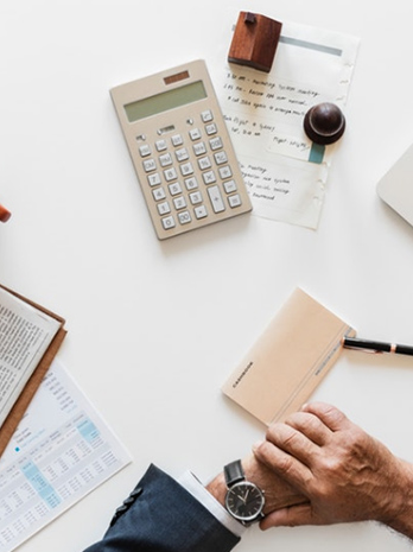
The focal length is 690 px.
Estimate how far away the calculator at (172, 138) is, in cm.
93.5
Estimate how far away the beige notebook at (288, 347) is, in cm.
95.3
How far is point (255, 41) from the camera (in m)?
0.915
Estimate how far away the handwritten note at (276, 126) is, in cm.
94.6
